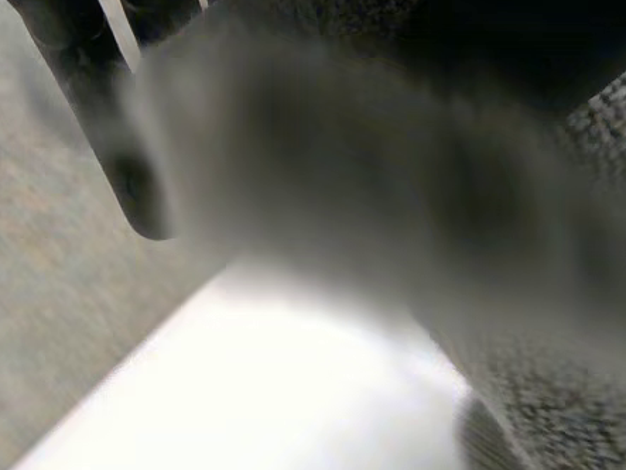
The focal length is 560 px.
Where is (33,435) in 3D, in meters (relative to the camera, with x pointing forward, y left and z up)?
(0.600, 0.300, -0.216)

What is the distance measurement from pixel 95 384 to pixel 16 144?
0.888 feet

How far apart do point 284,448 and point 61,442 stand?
28.7 cm

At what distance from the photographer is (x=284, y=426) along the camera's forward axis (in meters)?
0.431

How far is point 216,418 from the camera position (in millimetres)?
473

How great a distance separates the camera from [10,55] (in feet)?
1.755

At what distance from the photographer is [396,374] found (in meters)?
0.417

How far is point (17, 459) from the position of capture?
0.596 meters

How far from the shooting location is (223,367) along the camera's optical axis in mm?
518

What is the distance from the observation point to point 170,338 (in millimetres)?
603

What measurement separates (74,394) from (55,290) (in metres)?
0.120

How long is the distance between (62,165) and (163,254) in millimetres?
142

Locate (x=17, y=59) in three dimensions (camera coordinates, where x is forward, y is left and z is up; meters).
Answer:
(0.538, 0.289, 0.172)

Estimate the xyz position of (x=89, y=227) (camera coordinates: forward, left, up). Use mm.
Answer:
(591, 237, 8)

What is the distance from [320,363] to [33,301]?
32.2 cm

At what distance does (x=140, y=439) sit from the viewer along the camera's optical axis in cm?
49.9

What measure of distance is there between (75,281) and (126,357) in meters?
0.104

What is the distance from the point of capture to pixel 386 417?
396 mm
